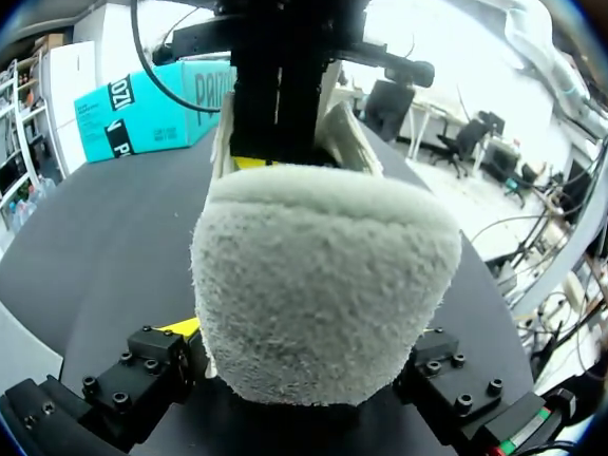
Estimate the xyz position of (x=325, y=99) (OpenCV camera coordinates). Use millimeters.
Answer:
(13, -76, 116)

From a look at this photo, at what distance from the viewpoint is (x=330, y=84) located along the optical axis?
0.369ft

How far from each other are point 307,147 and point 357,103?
272.6 cm

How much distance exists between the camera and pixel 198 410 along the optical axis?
0.259 ft

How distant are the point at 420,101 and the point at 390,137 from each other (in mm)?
1307

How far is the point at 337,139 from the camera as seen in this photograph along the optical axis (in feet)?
0.370

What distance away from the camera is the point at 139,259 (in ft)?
0.491

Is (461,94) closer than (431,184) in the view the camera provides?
No

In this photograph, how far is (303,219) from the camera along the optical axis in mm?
43

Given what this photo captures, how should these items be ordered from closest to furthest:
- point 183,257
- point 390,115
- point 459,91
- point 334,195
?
point 334,195 → point 183,257 → point 390,115 → point 459,91

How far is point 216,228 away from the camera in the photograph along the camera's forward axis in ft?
0.144

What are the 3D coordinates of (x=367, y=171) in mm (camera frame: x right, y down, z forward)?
(30, -27, 99)

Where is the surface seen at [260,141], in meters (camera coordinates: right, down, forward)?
(-0.023, -0.046, 0.112)

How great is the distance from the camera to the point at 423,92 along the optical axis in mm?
2577

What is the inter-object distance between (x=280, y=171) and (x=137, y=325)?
0.144 metres

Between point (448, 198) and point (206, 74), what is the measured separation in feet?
7.701

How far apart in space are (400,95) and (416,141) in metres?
1.271

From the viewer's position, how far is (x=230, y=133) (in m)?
0.110

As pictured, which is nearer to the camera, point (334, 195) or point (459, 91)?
point (334, 195)

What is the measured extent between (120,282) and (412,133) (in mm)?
3166

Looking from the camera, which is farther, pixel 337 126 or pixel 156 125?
pixel 156 125

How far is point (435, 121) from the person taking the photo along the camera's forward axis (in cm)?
267.1

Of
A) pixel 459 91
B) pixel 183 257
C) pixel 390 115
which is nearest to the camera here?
pixel 183 257
